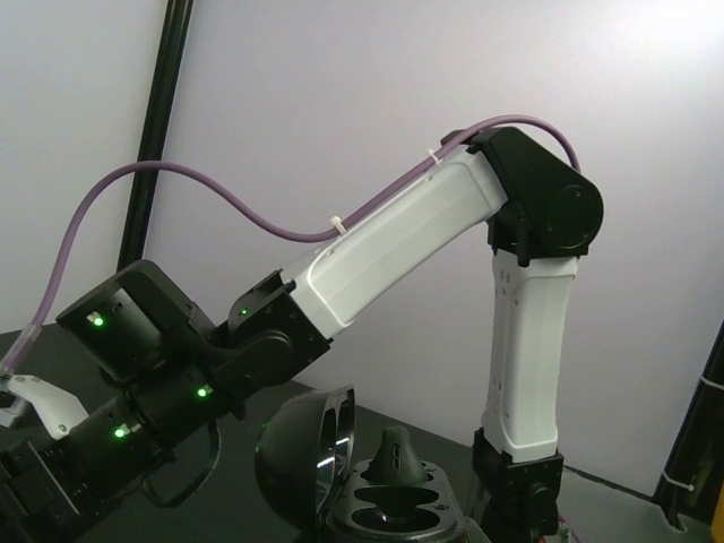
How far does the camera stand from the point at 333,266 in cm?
36.0

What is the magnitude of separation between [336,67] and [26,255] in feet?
1.887

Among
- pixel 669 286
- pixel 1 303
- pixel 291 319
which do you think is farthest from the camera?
pixel 1 303

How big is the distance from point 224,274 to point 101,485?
0.613 m

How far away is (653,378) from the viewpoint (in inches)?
28.38

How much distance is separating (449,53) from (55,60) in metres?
0.584

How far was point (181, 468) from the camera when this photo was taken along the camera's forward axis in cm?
54.8

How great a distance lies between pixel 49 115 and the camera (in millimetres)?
750

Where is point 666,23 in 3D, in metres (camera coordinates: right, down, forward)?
(0.441, -0.360, 0.681)

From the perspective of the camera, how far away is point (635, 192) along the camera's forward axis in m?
0.710

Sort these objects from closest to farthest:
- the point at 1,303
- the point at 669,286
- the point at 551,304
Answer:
the point at 551,304 → the point at 669,286 → the point at 1,303

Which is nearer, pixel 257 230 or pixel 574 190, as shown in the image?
pixel 574 190

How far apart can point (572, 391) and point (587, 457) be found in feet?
0.357

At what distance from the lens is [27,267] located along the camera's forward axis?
0.797 metres

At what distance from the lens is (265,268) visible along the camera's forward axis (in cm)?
90.4

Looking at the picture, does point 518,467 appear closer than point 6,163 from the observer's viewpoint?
Yes

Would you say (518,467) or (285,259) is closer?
(518,467)

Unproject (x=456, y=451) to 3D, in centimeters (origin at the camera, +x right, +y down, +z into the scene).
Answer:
(14.5, 27.6, 74.3)

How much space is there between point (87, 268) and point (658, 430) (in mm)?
995

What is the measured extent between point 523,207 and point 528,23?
0.520m

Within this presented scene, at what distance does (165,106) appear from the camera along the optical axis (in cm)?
92.2

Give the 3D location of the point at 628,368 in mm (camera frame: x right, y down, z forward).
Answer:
(411, 149, 730)

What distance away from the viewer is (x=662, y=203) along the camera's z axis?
699mm
